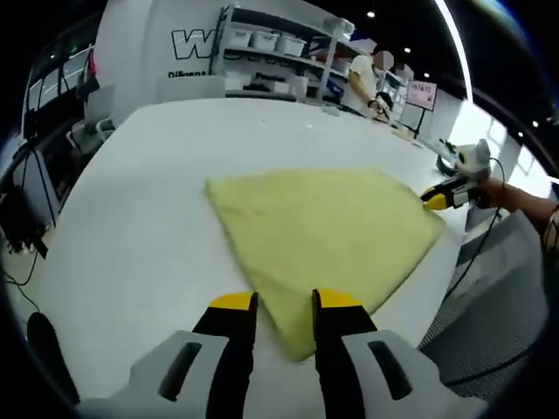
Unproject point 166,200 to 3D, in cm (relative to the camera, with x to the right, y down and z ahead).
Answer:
(-14.2, -1.1, 19.3)

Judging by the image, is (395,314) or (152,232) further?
(152,232)

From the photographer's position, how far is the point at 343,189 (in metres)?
0.283

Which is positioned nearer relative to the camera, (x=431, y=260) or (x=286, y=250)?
(x=286, y=250)

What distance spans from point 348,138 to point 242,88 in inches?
76.03

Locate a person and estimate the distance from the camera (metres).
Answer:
(362, 79), 1.202 metres

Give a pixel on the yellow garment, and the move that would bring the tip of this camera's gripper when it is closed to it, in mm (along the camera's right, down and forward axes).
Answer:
[324, 231], offset (48, -25, 76)

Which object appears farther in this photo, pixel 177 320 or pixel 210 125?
pixel 210 125

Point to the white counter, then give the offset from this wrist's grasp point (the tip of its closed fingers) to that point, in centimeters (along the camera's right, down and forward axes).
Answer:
[131,236], offset (-15.5, -2.2, 1.8)

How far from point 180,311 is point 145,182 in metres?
0.198

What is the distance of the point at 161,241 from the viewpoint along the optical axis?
150 millimetres

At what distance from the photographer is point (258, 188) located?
24.0 centimetres

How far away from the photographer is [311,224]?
0.205 meters

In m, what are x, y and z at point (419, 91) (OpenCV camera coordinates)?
(1.664, -1.440, 1.443)

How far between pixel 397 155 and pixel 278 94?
193.2 centimetres

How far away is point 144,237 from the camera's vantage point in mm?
146

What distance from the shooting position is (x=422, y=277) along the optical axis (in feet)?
0.555

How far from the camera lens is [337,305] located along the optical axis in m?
0.090

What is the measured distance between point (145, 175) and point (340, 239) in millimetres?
289

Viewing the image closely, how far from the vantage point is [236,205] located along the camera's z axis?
8.09 inches
